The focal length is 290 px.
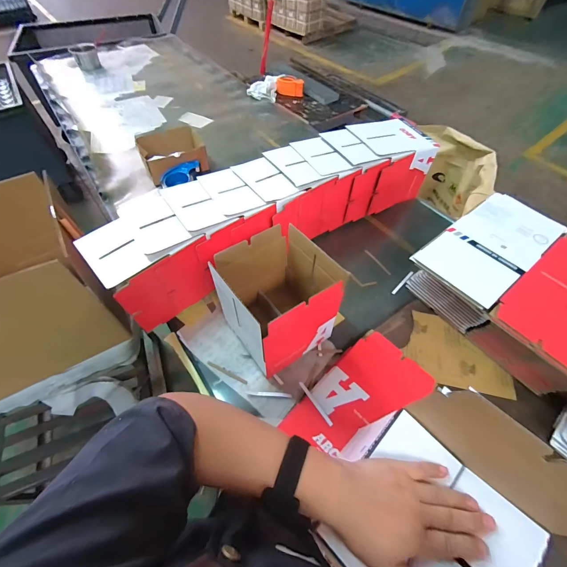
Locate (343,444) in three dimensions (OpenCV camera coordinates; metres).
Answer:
(0.106, 0.287, 0.517)

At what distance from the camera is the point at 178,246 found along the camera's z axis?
0.569 m

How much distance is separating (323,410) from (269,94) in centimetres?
134.6

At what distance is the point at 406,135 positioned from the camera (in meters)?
0.820

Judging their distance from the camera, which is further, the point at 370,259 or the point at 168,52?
the point at 168,52

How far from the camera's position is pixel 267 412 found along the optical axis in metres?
0.567

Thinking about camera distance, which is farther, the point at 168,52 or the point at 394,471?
the point at 168,52

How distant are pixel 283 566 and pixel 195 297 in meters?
0.546

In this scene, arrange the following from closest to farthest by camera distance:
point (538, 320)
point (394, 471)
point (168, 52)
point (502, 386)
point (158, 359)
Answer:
1. point (394, 471)
2. point (538, 320)
3. point (502, 386)
4. point (158, 359)
5. point (168, 52)

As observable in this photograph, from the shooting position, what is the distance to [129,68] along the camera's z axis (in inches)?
59.54

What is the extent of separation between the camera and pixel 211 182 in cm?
67.9

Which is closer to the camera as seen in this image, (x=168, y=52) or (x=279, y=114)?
(x=279, y=114)

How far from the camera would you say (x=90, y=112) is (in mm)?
1240

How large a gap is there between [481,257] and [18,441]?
1575mm

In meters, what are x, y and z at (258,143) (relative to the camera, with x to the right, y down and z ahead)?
(-0.096, -0.523, 1.094)

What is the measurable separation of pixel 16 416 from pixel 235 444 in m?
1.285

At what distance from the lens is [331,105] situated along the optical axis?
1277mm

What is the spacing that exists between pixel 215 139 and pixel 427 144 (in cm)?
69.3

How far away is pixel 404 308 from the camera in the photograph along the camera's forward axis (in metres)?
0.706

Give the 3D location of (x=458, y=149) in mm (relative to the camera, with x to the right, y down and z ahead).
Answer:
(738, -564, 1248)

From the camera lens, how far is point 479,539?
302 millimetres

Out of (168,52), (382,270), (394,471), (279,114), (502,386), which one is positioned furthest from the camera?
(168,52)

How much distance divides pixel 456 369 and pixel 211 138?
1022mm
